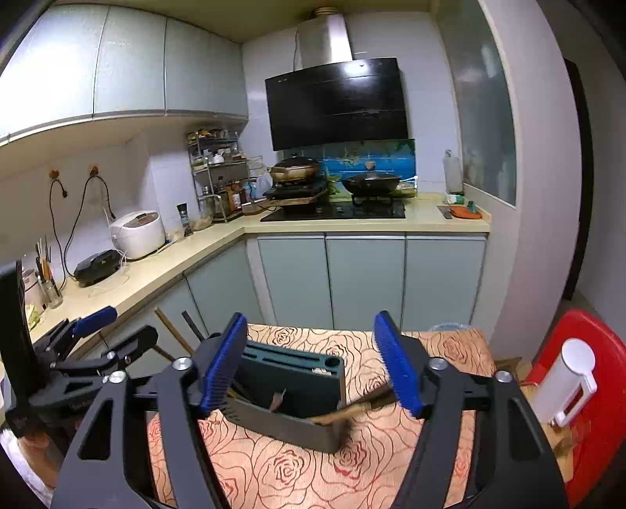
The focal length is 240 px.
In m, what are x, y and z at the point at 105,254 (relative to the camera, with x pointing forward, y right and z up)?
(0.779, -0.917, 0.013)

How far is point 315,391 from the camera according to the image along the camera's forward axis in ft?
0.88

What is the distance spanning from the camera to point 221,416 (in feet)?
1.16

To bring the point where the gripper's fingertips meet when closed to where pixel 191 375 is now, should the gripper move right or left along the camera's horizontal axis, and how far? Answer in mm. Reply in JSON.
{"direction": "left", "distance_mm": 45}

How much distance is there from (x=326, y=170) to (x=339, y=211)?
0.44m

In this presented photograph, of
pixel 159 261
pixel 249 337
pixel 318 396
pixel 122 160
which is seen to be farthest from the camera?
pixel 122 160

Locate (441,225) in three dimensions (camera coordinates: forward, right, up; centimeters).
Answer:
(89.9, 54.2, 13.1)

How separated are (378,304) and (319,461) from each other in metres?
0.94

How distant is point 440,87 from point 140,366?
2.02 meters

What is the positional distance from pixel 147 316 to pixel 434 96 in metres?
1.81

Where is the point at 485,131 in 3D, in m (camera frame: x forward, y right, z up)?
(0.736, 0.757, 0.545)

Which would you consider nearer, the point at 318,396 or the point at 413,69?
the point at 318,396

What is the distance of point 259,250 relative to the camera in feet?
4.09

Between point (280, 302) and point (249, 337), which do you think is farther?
point (280, 302)

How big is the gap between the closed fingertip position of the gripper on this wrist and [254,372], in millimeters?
218

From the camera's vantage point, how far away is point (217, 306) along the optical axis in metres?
1.05

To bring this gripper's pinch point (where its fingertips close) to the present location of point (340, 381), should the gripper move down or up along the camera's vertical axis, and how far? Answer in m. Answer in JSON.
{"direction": "down", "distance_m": 0.107}

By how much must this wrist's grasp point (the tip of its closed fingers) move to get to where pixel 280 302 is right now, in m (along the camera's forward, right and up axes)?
(1.225, -0.175, -0.224)

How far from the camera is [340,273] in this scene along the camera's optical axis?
1.15 m

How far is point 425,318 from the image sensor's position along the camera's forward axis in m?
1.09

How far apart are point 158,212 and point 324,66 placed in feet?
4.18

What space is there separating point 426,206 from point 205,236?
116.7cm

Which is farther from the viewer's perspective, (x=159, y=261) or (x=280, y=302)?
(x=280, y=302)

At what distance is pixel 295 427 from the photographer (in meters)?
0.26

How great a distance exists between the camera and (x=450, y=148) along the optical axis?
3.879ft

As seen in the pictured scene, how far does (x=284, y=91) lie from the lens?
1.24 m

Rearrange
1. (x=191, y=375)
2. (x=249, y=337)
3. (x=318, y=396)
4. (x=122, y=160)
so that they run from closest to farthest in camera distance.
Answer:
(x=191, y=375), (x=318, y=396), (x=249, y=337), (x=122, y=160)
